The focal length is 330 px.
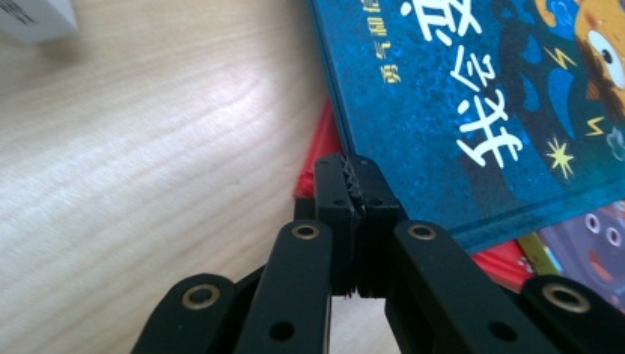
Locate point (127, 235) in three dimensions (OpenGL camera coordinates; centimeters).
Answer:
(-5.8, -1.8, -10.1)

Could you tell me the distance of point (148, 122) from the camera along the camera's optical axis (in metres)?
0.110

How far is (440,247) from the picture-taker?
0.219ft

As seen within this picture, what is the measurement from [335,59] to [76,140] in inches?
3.44

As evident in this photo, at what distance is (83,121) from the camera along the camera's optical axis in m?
0.103

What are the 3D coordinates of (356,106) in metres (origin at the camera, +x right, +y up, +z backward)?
(0.015, 0.024, -0.110)

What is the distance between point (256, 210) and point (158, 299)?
0.137 ft

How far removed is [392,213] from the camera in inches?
2.99

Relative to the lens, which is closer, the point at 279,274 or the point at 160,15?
the point at 279,274

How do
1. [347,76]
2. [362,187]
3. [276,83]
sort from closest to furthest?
[362,187]
[347,76]
[276,83]

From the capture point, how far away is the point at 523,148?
0.440 feet

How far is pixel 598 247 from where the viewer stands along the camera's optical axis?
0.144 meters

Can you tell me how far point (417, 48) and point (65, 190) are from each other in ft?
0.427

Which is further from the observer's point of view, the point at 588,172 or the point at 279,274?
the point at 588,172

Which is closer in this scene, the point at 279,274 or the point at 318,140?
the point at 279,274

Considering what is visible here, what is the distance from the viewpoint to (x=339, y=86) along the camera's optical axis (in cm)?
10.9

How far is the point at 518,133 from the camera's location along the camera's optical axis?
13.5 centimetres

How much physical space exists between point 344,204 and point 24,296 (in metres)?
0.092

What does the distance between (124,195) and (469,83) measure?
134 mm

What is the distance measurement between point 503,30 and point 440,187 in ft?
0.285

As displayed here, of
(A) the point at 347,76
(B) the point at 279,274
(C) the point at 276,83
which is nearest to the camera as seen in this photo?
(B) the point at 279,274

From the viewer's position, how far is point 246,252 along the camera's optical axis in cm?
11.4

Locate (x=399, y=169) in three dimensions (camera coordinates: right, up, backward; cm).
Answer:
(2.9, 0.3, -11.1)
